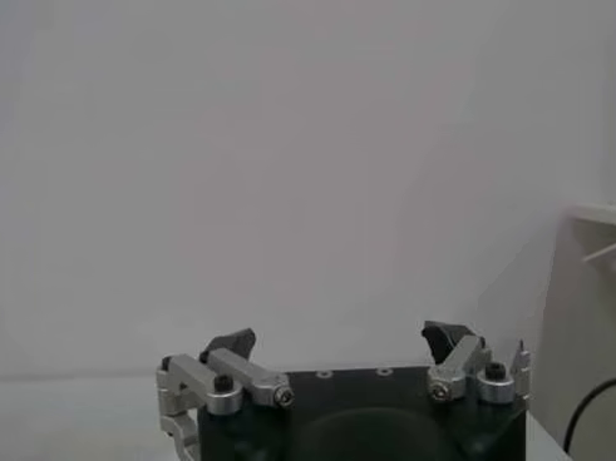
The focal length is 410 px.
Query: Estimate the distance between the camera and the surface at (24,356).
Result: 58.4 cm
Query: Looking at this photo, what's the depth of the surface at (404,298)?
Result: 58.6 cm
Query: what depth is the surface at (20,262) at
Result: 56.7 cm
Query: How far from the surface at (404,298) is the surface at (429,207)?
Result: 13.4 cm
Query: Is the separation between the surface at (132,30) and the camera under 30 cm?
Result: No
